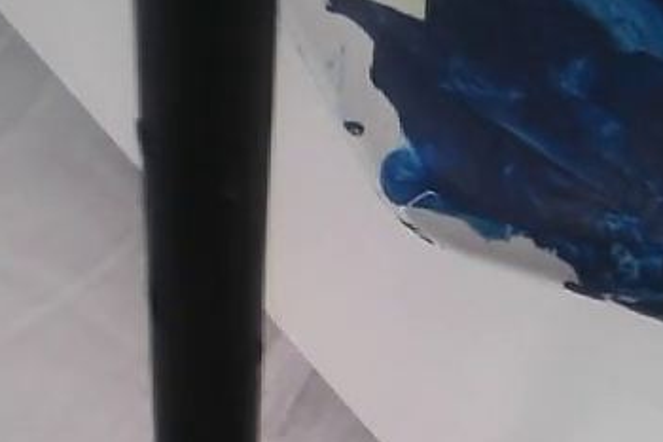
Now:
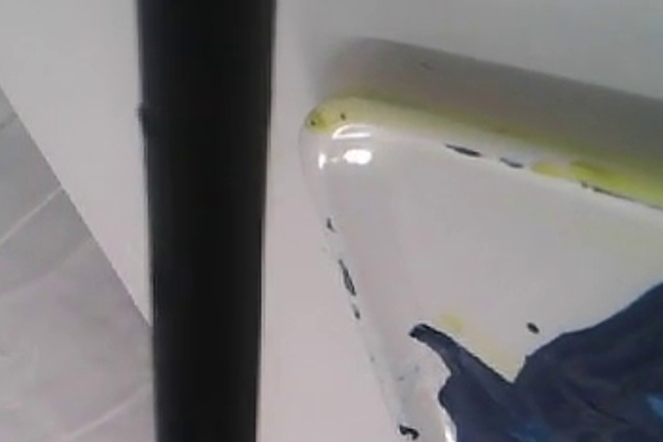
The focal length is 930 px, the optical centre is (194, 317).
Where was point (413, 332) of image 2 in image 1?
[329, 5]
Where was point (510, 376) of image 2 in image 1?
[420, 13]
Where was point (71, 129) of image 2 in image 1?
out of view
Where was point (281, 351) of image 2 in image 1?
hidden
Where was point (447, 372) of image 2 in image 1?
[371, 42]
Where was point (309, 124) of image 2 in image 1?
out of view
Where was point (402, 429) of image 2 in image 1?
[347, 126]
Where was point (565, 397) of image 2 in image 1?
[468, 8]
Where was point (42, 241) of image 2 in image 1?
[4, 93]
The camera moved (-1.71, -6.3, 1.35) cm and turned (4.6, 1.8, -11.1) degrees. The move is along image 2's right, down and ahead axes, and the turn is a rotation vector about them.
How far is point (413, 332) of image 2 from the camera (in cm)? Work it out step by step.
In image 1: (329, 5)
Lens distortion: small
Corrected for the turn = (329, 5) rotated by (-4.6, -1.8, 11.1) degrees = (346, 115)
Shift in y = 115 - 332 = -217 px
Pixels from centre = 115 - 317 = -202 px
Depth = (focal length * move down - pixels from centre * move ahead) / shift = (930 * (-6.3) - (-202) * 1.35) / (-217) = (-5859 - (-272.7)) / (-217) = -5586.3 / (-217) = 25.7 cm
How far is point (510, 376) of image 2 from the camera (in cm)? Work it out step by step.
In image 1: (420, 13)
Lens distortion: small
Corrected for the turn = (420, 13) rotated by (-4.6, -1.8, 11.1) degrees = (431, 140)
Shift in y = 140 - 376 = -236 px
Pixels from centre = 140 - 317 = -177 px
Depth = (focal length * move down - pixels from centre * move ahead) / shift = (930 * (-6.3) - (-177) * 1.35) / (-236) = (-5859 - (-238.95)) / (-236) = -5620.05 / (-236) = 23.8 cm
